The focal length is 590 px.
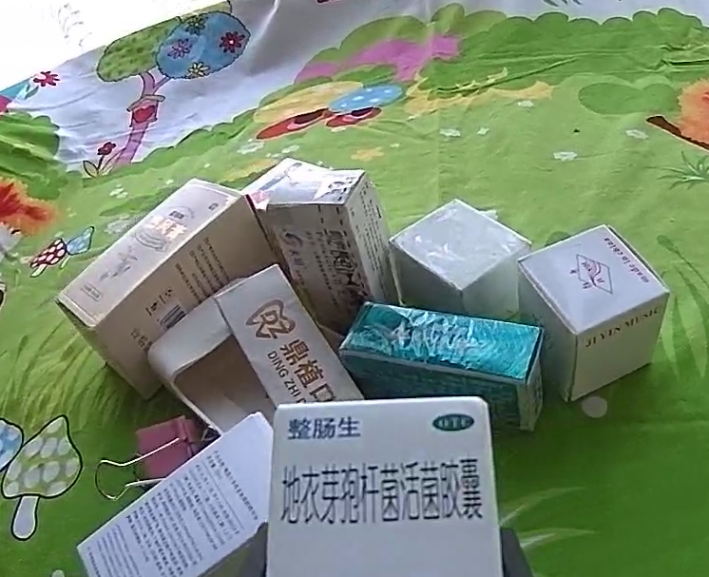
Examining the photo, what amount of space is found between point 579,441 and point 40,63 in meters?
0.740

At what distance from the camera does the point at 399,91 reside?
16.92 inches

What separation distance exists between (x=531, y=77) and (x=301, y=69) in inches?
8.43

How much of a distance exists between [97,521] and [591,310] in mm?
214

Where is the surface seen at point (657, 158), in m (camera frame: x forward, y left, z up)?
(0.298, -0.170, 0.081)

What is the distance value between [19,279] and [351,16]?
14.56 inches

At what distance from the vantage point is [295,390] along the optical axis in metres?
0.212

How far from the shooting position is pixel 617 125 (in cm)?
33.0

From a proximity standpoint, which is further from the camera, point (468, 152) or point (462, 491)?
point (468, 152)

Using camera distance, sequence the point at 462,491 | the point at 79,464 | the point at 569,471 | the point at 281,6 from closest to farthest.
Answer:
1. the point at 462,491
2. the point at 569,471
3. the point at 79,464
4. the point at 281,6

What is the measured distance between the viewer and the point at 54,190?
47.8 centimetres

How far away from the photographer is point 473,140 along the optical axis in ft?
1.149

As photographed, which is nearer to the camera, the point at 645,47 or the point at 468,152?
the point at 468,152

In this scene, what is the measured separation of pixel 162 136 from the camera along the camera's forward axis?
499 mm

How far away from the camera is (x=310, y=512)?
0.311 feet

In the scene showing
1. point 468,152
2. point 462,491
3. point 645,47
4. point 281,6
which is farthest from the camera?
point 281,6

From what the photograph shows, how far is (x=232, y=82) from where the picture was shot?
1.740ft

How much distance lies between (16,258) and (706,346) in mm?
474

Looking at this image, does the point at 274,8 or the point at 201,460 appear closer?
the point at 201,460

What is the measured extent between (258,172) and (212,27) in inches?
10.45

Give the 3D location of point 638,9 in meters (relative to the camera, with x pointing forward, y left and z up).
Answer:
(0.420, -0.234, 0.250)

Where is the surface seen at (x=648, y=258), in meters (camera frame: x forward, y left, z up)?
(0.246, -0.134, 0.018)

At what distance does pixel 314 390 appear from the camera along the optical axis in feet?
0.694
